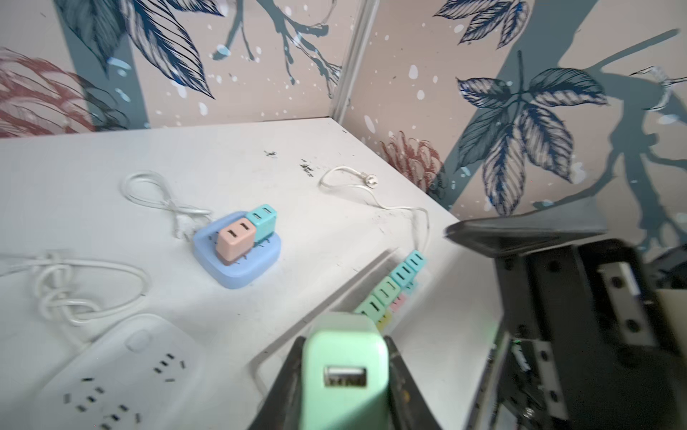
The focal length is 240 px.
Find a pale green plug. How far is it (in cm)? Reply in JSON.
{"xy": [344, 369], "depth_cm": 7.2}
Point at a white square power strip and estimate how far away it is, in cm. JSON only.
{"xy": [127, 384], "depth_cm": 20.7}
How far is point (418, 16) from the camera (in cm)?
62.8
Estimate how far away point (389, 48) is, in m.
0.71
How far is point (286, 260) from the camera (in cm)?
38.4
